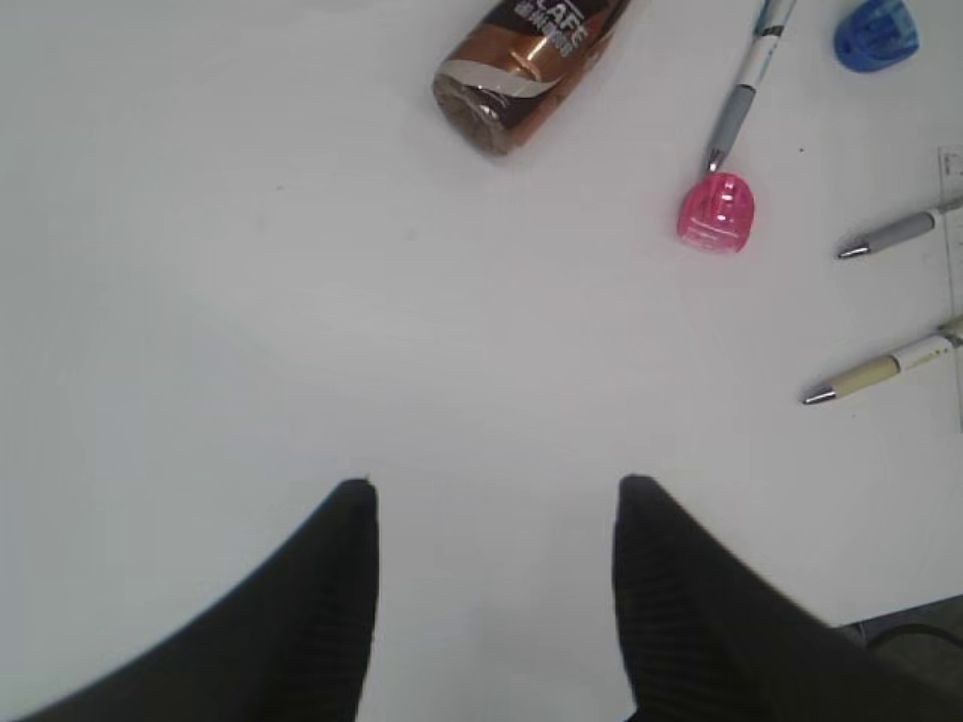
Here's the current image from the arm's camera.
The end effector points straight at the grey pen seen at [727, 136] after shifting 13.1 cm to the right and 2.9 cm up.
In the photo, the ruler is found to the right of the gripper.
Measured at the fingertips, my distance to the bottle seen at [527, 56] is 28.9 cm.
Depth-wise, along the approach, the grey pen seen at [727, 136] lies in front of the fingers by 32.3 cm.
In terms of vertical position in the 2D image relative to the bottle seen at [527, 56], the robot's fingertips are further down.
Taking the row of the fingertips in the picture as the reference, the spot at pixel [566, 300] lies above it.
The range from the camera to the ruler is 42.5 cm.
